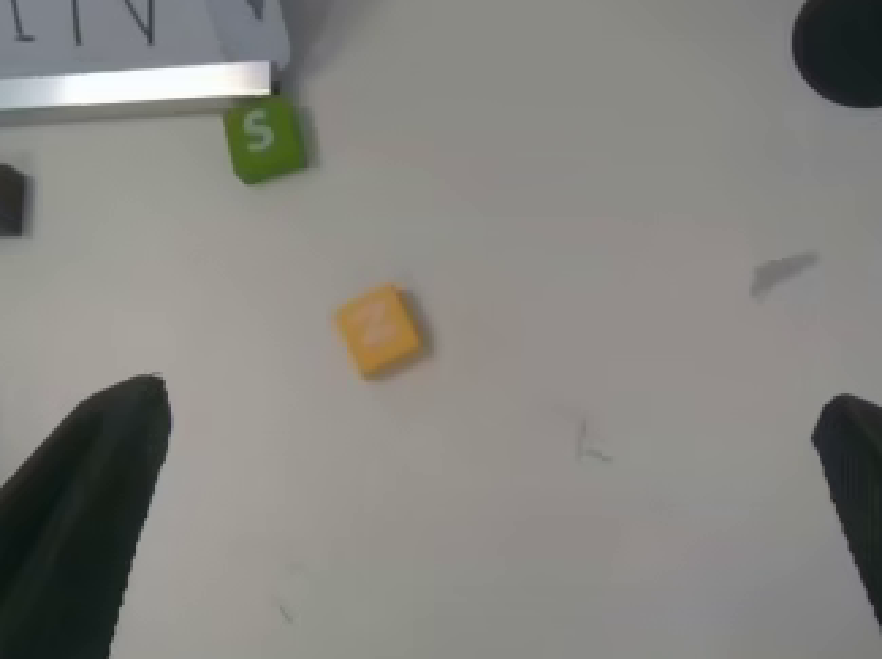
The width of the green square located at (261, 131) is 32 mm.
